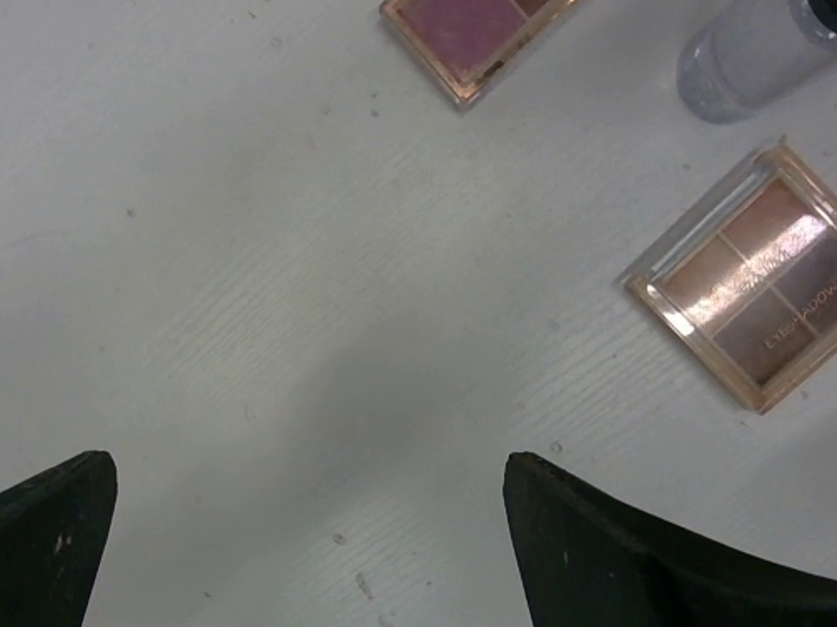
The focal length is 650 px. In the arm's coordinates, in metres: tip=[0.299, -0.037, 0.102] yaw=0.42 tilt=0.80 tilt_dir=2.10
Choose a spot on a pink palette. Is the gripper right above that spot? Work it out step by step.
Pink palette: pixel (466, 30)
Where the gripper would land: (348, 411)
Error right in the picture ≈ 0.043 m
Error up in the picture ≈ 0.138 m
Picture right, in the arm's axes = (cos(yaw), sin(yaw)) = (cos(0.42), sin(0.42)) = (0.913, 0.408)
Picture up, in the arm's axes = (-sin(yaw), cos(yaw)) = (-0.408, 0.913)
Move = error right × picture right + error up × picture up = 0.043 × (0.913, 0.408) + 0.138 × (-0.408, 0.913) = (-0.017, 0.144) m
Goal = tip + move = (0.299, -0.037) + (-0.017, 0.144) = (0.282, 0.107) m
Length of the move = √((-0.017)² + 0.144²) = 0.145 m
Lined up (within 0.02 m)? 0.145 ≥ 0.02, so no
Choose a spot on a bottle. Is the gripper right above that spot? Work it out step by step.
Bottle: pixel (777, 37)
Where the gripper would land: (348, 411)
Error right in the picture ≈ 0.120 m
Error up in the picture ≈ 0.110 m
Picture right, in the arm's axes = (cos(yaw), sin(yaw)) = (cos(0.42), sin(0.42)) = (0.913, 0.408)
Picture up, in the arm's axes = (-sin(yaw), cos(yaw)) = (-0.408, 0.913)
Move = error right × picture right + error up × picture up = 0.120 × (0.913, 0.408) + 0.110 × (-0.408, 0.913) = (0.065, 0.149) m
Goal = tip + move = (0.299, -0.037) + (0.065, 0.149) = (0.364, 0.112) m
Length of the move = √(0.065² + 0.149²) = 0.163 m
Lined up (within 0.02 m)? 0.163 ≥ 0.02, so no
